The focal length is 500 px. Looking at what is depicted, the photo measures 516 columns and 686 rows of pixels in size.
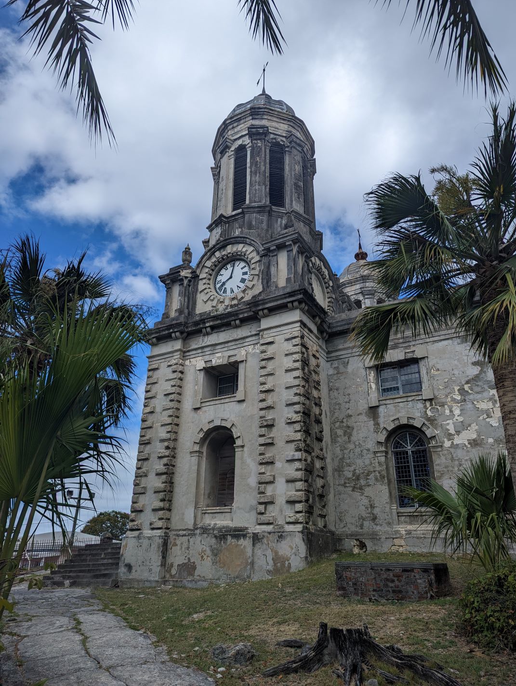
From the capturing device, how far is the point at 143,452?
18.1 metres

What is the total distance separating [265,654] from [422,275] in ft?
22.6

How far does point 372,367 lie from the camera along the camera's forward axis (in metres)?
18.0

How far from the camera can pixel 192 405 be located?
1833 cm

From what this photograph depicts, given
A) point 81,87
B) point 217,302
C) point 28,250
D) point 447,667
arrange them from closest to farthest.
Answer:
point 81,87 < point 447,667 < point 28,250 < point 217,302

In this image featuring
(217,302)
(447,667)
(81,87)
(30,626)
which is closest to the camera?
(81,87)

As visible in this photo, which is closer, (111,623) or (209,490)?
(111,623)

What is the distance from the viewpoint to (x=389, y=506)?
1603cm

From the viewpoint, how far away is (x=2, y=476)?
13.9ft

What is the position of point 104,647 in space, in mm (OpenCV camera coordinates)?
(-2131, 4235, 6972)

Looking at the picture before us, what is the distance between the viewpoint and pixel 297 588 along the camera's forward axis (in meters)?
10.9

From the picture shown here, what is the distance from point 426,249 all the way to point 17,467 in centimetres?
767

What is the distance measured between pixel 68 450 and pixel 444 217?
24.1 ft

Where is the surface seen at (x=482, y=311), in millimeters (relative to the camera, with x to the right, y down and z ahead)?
(3899, -543, 8677)

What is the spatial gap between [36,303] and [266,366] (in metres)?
8.99

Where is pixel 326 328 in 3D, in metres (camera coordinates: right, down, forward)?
(2.62, -0.55, 19.01)

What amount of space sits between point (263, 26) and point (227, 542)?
14.2 m

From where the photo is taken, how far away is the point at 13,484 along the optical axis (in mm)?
4326

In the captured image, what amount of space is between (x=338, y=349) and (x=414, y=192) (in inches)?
396

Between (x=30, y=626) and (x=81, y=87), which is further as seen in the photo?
(x=30, y=626)

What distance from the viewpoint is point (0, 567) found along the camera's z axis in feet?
13.4

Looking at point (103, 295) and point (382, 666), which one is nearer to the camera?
point (382, 666)

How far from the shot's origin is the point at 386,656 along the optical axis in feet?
17.7
